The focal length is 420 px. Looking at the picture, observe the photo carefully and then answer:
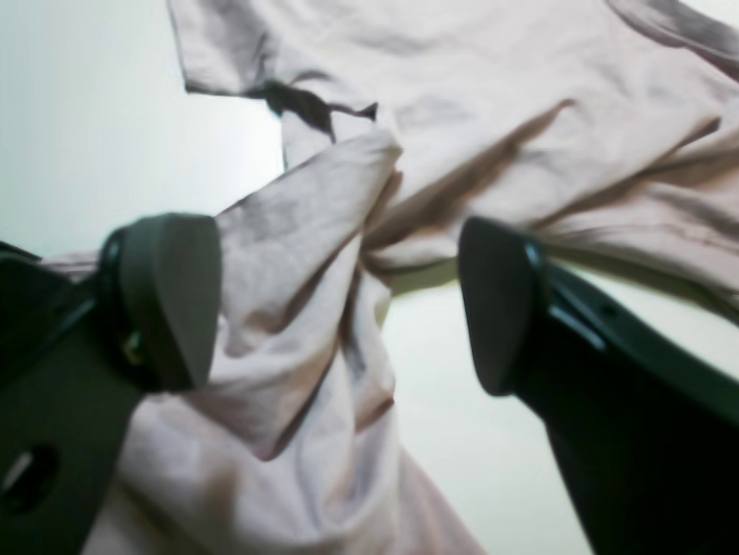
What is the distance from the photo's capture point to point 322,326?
18.2 cm

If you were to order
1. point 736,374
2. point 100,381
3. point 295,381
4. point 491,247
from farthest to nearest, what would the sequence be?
point 736,374
point 295,381
point 491,247
point 100,381

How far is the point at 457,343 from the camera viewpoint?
0.23 meters

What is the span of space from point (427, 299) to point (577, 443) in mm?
171

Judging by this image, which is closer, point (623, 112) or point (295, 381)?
point (295, 381)

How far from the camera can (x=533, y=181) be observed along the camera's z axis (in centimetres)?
24.9

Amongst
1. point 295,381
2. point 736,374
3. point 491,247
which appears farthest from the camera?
point 736,374

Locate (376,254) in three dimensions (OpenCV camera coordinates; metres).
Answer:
(0.003, -0.012, 0.230)

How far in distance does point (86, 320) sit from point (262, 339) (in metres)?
0.12

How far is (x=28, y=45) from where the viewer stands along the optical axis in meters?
0.28

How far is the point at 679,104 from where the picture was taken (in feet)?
0.89

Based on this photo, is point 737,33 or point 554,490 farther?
point 737,33

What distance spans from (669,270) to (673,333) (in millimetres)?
36

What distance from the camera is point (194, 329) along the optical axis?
8.3 cm

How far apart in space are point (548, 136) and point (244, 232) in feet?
0.60

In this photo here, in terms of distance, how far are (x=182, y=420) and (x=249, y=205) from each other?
9.9cm

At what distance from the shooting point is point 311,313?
18.4 cm

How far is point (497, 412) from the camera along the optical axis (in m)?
0.22

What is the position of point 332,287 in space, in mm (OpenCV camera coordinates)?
(-17, 4, 187)

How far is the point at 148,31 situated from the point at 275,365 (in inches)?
10.72

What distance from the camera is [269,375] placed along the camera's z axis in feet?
0.57

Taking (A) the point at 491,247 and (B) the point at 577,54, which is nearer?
(A) the point at 491,247

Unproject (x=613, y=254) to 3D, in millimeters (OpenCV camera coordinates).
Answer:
(141, -13, 255)
